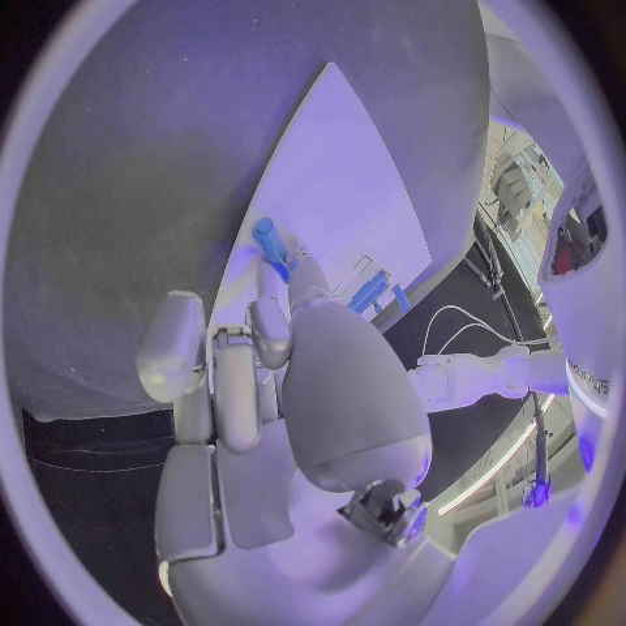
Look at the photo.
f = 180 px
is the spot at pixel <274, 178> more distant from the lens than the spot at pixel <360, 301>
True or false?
False
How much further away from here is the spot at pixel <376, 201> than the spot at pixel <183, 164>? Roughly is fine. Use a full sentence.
Compared with the spot at pixel <183, 164>, the spot at pixel <376, 201> is farther from the lens by 71 millimetres.
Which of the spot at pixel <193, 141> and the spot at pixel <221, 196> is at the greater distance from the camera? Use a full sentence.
From the camera's viewpoint, the farther of the spot at pixel <193, 141> and the spot at pixel <221, 196> is the spot at pixel <221, 196>.
